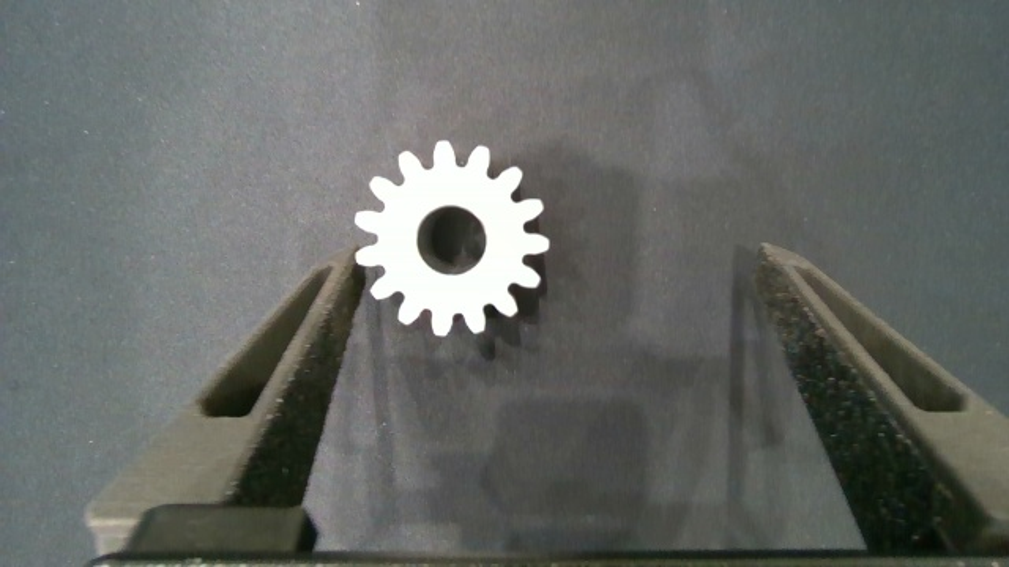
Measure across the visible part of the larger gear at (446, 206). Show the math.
Physical span ≈ 3.7 cm
Opposite edges: (439, 142), (460, 313)
Span in pixels = √((460 - 439)² + (313 - 142)²) = 172 px
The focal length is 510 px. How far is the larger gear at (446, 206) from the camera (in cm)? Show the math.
Depth = focal length · physical span / span in pixels = 510 · 3.7 / 172 = 11.0 cm
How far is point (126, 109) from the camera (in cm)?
13.0
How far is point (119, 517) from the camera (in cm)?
6.3
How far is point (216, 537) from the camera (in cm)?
6.1
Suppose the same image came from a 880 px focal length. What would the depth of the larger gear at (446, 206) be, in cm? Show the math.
Depth = focal length · physical span / span in pixels = 880 · 3.7 / 172 = 18.9 cm
